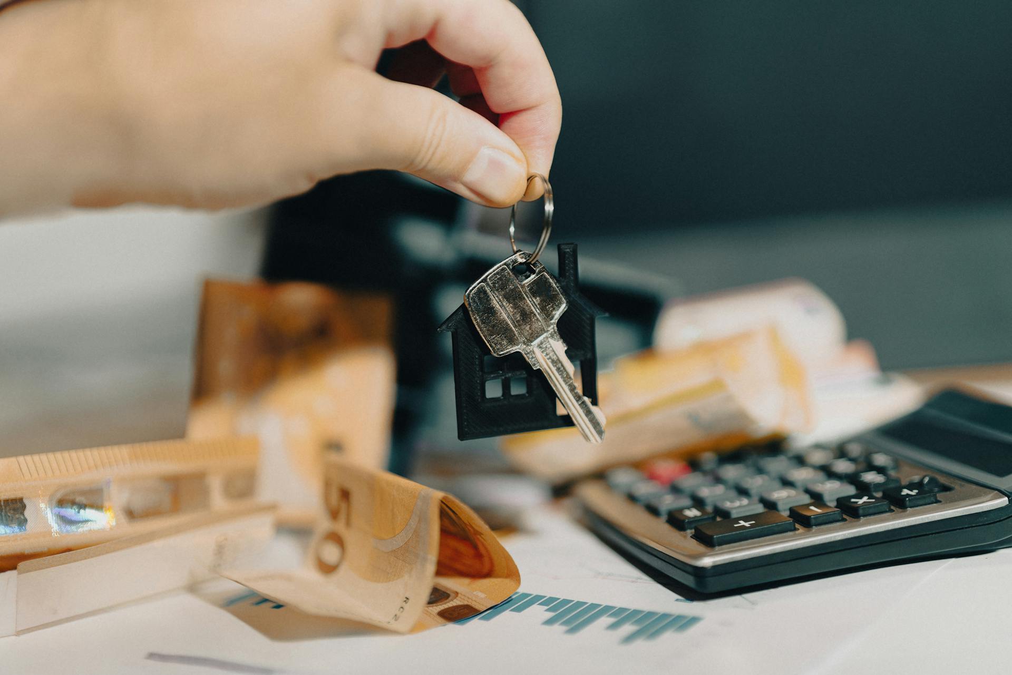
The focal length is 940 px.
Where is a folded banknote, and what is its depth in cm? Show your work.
Pixel: (391, 557)
Endpoints: (223, 573), (512, 560)
Apparent size = sqrt((512 - 223)^2 + (573 - 560)^2) = 289 px
Physical size ≈ 7.9 cm
Depth = focal length * physical size / apparent size = 940 * 7.9 / 289 = 25.7 cm
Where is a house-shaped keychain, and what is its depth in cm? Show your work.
Pixel: (512, 375)
Endpoints: (457, 430), (589, 301)
Apparent size = sqrt((589 - 457)^2 + (430 - 301)^2) = 185 px
Physical size ≈ 5.1 cm
Depth = focal length * physical size / apparent size = 940 * 5.1 / 185 = 25.9 cm
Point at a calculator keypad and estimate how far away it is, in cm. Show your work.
Pixel: (772, 490)
Endpoints: (614, 490), (949, 487)
Apparent size = sqrt((949 - 614)^2 + (490 - 487)^2) = 335 px
Physical size ≈ 10.0 cm
Depth = focal length * physical size / apparent size = 940 * 10.0 / 335 = 28.1 cm
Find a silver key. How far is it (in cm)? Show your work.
Pixel: (531, 332)
Endpoints: (492, 269), (601, 439)
Apparent size = sqrt((601 - 492)^2 + (439 - 269)^2) = 202 px
Physical size ≈ 5.5 cm
Depth = focal length * physical size / apparent size = 940 * 5.5 / 202 = 25.6 cm
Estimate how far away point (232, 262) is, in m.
0.377
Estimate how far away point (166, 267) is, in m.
0.374
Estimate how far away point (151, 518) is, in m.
0.271
